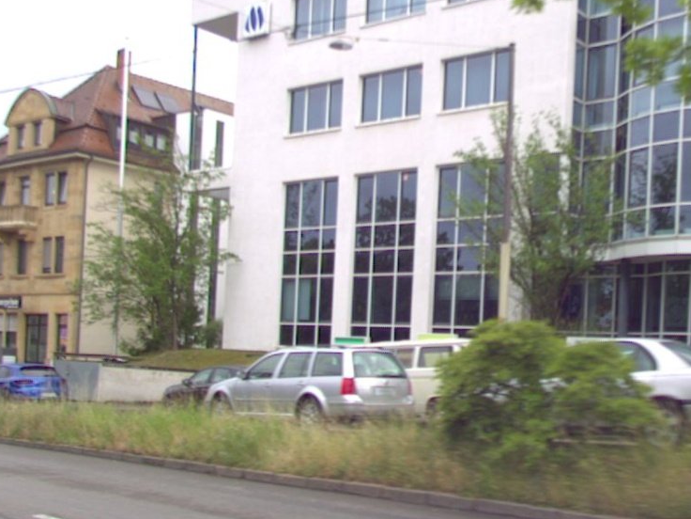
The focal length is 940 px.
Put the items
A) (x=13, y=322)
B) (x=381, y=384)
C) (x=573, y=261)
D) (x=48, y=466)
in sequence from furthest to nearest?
(x=13, y=322) > (x=573, y=261) > (x=48, y=466) > (x=381, y=384)

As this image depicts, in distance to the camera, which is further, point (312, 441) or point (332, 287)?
point (332, 287)

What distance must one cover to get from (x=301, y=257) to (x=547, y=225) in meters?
13.0

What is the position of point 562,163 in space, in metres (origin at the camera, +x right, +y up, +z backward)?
(6.48, 2.80, -27.65)

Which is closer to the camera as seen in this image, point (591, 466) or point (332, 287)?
point (591, 466)

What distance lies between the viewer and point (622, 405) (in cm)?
923

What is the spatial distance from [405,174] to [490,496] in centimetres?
2236

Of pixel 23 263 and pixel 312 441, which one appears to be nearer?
pixel 312 441

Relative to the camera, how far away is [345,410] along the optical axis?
14521 mm

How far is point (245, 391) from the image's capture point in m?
16.5

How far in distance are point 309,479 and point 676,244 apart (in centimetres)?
1616

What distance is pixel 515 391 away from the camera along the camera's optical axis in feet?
36.4

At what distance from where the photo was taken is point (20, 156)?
164 ft

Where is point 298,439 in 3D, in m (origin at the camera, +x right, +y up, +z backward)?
(-0.68, -2.56, -13.68)

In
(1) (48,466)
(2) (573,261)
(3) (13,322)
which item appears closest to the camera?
(1) (48,466)

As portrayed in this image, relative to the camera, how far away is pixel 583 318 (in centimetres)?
2871

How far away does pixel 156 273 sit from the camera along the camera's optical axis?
3579 cm

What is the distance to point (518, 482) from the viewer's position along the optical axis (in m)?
9.97

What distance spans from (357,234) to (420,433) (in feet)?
70.8

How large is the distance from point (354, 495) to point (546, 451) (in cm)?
280

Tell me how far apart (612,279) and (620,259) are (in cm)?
158

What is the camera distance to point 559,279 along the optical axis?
82.3ft

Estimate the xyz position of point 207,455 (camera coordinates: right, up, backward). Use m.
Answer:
(-2.08, -2.91, -14.37)
